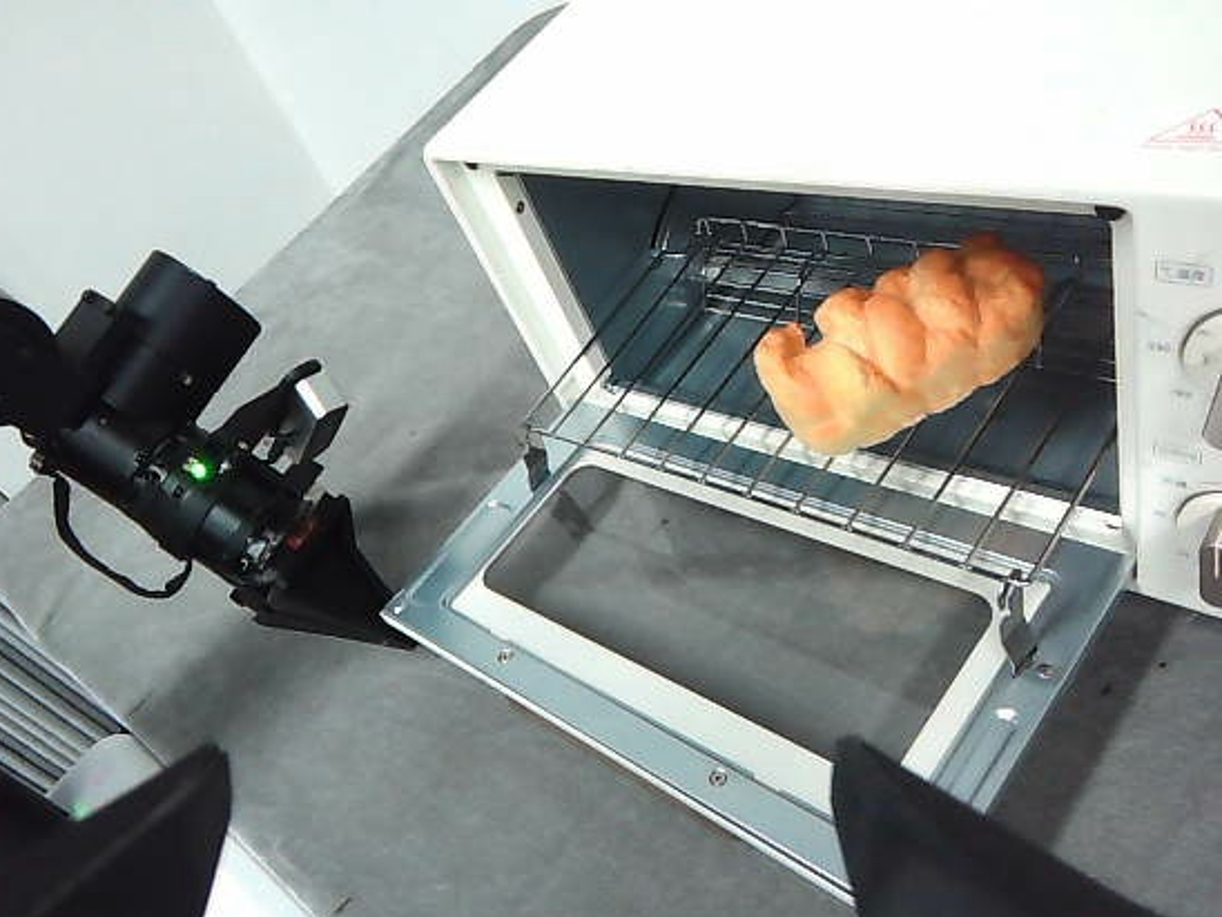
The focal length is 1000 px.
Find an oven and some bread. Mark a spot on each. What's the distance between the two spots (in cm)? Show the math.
Oven: at (714, 596), depth ≈ 48.8 cm
Bread: at (942, 324), depth ≈ 36.6 cm
Difference in the image plane ≈ 12.2 cm
Depth difference = 48.8 − 36.6 = 12.2 cm
Distance = √(difference in the image plane² + depth difference²) = √(12.2² + 12.2²) = 17.3 cm
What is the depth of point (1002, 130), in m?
0.293
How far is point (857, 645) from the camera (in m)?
0.440
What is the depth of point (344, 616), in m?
0.522
